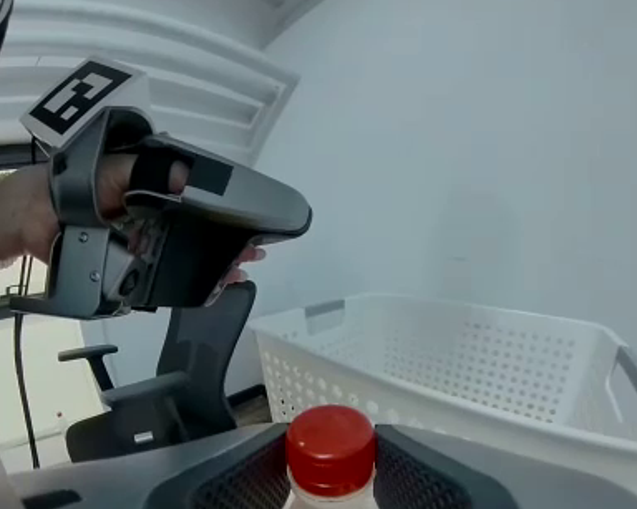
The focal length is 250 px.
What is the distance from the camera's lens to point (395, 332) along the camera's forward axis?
1.294 ft

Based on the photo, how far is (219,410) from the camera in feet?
2.55

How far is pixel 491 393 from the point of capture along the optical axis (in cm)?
27.2

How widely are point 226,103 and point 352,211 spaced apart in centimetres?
111.5

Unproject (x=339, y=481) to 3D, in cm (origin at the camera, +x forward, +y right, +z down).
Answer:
(6.7, 0.6, 8.0)

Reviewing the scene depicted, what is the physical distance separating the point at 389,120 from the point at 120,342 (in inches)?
66.44

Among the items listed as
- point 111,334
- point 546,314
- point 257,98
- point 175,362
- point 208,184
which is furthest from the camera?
point 257,98

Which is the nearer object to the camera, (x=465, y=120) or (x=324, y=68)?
(x=465, y=120)

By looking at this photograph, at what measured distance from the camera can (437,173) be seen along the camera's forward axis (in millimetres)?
810

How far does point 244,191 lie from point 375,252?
2.938ft

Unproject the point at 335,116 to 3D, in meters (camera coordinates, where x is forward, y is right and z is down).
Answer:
(1.118, 0.073, -0.638)

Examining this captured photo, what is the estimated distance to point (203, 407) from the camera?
81.3cm

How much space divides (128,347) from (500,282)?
1.75 meters

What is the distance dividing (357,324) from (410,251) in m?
0.58

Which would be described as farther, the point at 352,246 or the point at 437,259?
the point at 352,246

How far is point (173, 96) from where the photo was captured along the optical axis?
50.59 inches

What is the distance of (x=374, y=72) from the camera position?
0.96 metres

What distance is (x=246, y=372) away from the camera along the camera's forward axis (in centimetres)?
164.0

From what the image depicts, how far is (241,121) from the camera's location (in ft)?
5.22

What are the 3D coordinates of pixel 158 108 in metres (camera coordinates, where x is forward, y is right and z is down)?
(1.261, -0.910, -0.861)

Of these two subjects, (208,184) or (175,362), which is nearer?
(208,184)

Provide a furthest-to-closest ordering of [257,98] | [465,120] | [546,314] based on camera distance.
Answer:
[257,98] > [465,120] > [546,314]

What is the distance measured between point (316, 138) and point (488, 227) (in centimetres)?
88.5
